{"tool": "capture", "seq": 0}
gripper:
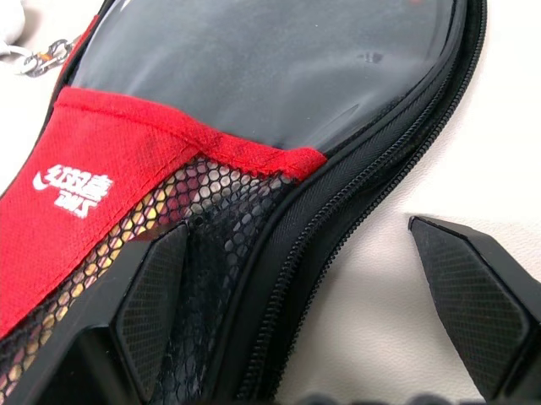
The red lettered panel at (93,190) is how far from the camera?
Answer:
11.0 cm
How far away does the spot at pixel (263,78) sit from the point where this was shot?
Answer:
12.3 cm
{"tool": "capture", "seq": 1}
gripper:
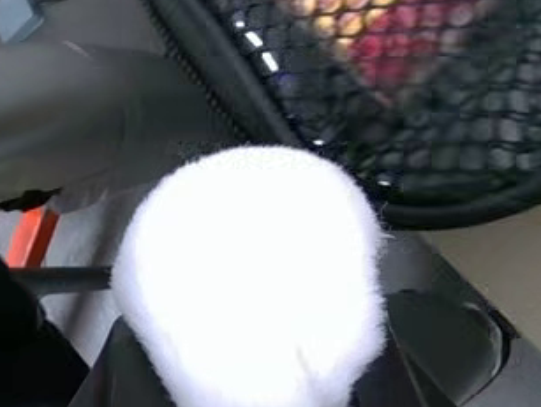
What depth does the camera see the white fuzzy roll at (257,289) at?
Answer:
6.9 cm
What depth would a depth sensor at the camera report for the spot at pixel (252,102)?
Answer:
12.7 cm
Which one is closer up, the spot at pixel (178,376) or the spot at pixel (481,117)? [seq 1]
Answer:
the spot at pixel (178,376)
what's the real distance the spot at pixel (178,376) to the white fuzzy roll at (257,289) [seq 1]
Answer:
1.2 cm
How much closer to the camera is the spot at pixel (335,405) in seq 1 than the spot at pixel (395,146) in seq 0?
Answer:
2.9 cm
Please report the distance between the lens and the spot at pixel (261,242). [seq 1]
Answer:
7.0 cm
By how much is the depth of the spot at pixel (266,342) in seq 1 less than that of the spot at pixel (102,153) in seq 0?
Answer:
4.7 cm
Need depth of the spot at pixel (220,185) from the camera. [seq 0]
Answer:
10.2 cm
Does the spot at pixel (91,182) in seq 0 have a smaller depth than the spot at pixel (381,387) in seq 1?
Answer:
no
